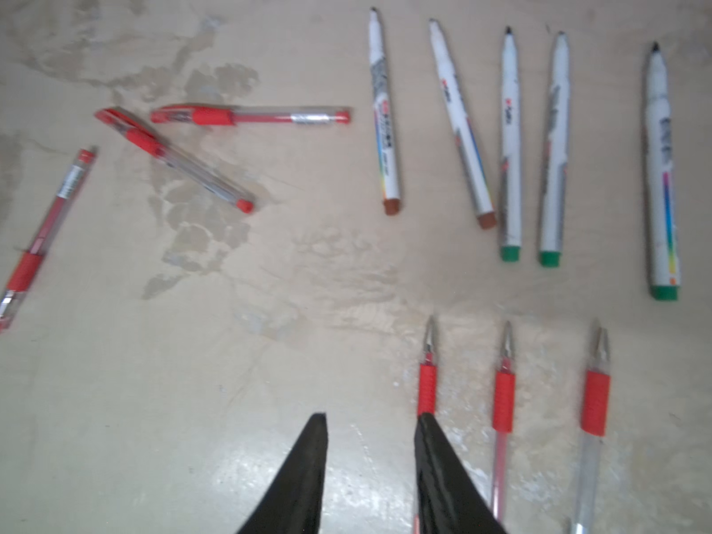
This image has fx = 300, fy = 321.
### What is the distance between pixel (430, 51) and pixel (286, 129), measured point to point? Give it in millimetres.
~109 mm

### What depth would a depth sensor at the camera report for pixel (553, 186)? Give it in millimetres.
~165 mm

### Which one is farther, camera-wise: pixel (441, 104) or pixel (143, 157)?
pixel (143, 157)

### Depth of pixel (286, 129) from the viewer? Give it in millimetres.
~215 mm

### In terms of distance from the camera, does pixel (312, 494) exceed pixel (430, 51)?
no

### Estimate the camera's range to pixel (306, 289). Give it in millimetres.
~201 mm

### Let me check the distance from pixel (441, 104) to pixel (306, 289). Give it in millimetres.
~143 mm

